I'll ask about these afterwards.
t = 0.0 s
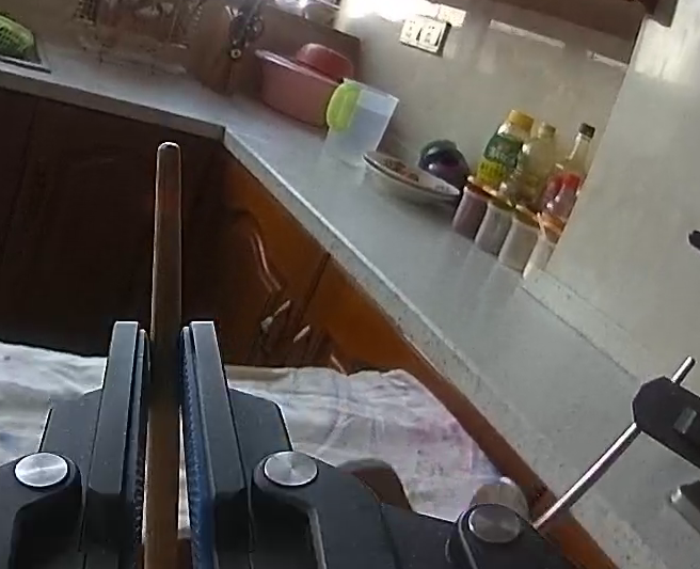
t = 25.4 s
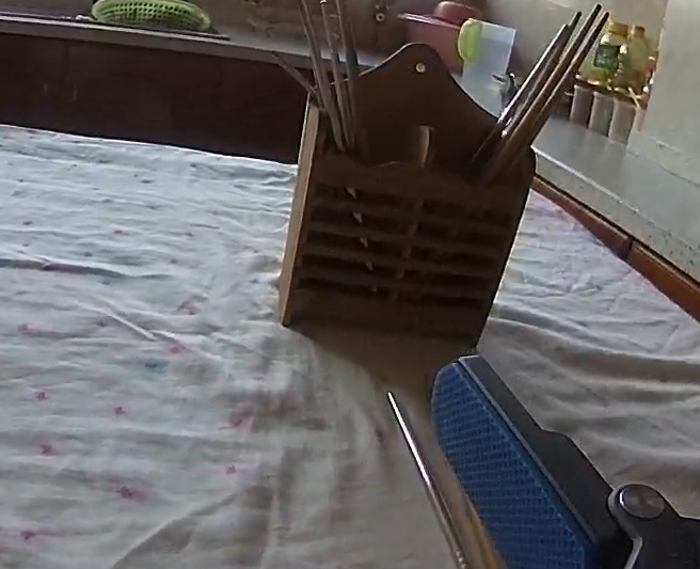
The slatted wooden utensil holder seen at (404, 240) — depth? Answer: About 44 centimetres
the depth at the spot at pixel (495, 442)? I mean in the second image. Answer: About 10 centimetres
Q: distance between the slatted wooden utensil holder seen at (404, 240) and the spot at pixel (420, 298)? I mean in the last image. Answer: About 5 centimetres
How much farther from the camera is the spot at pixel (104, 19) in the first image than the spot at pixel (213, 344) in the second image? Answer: 105 centimetres
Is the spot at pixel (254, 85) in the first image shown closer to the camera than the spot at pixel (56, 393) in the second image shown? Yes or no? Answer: No
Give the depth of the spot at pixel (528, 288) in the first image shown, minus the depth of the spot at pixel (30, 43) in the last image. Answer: -23 centimetres
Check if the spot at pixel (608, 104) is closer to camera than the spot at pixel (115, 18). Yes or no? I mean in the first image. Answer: Yes
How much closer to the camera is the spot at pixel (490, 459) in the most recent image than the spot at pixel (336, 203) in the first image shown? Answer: 98 centimetres
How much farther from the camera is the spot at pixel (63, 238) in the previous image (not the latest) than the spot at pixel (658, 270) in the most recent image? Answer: 50 centimetres
